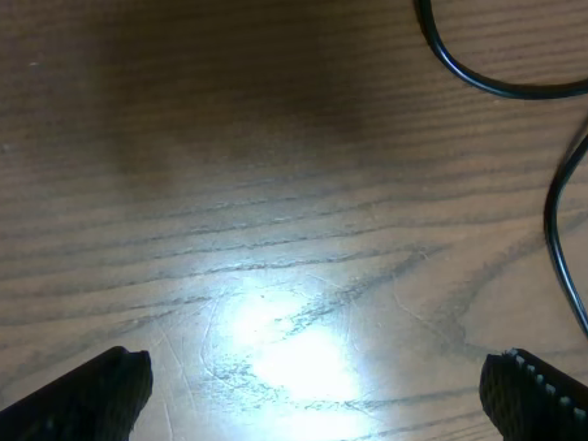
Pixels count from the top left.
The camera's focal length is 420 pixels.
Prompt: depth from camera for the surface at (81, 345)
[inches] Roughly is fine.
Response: 7in or so.

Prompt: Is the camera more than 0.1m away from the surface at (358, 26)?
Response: Yep

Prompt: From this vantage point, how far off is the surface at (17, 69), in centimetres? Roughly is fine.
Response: Close to 15cm.

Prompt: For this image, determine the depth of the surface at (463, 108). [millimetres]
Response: It's 170mm away.

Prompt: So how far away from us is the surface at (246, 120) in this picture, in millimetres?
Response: It's about 161mm away.

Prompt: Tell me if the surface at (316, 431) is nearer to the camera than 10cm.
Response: Nope

